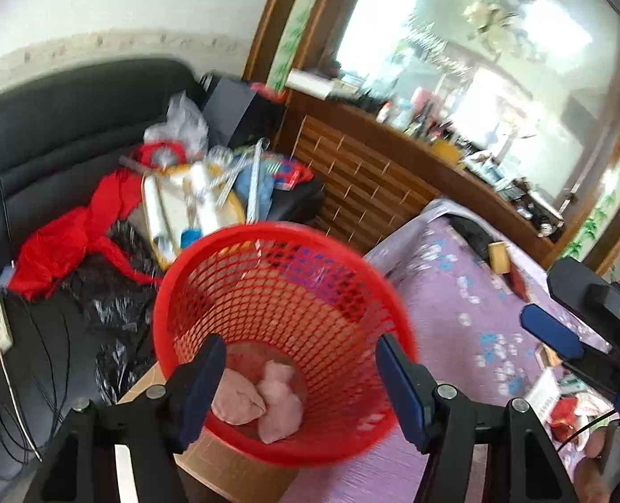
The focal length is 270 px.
(1) Camera-to-pixel column 281, row 430 range? No need to be exact. Tell me briefly.
Solution: Pixel column 281, row 430 appears at a camera distance of 24cm.
(2) Estimate how far from the lens the purple flowered table located at column 455, row 301 is. No need to be exact. Answer in a sentence.
Solution: The distance from the camera to the purple flowered table located at column 455, row 301 is 33cm.
(3) Let me know whether the brown cardboard box located at column 227, row 465 is farther from the camera than 10cm.
Solution: Yes
(4) Depth reading at pixel column 111, row 102? No need to be exact. Use a full sentence.
Solution: The distance from the camera to pixel column 111, row 102 comes out to 59cm.
(5) Say which is more distant from the camera: pixel column 511, row 312 or pixel column 242, row 479. Answer in a sentence.
Solution: In this photo, of pixel column 511, row 312 and pixel column 242, row 479, the more distant one is pixel column 511, row 312.
(6) the depth at pixel column 113, row 388? No need to be exact. Answer in a sentence.
Solution: In this image, the depth of pixel column 113, row 388 is roughly 35cm.
(7) Estimate the distance between the camera and pixel column 324, row 200. No need to be exact. Answer in a sentence.
Solution: Seen from the camera, pixel column 324, row 200 lies at a depth of 108cm.
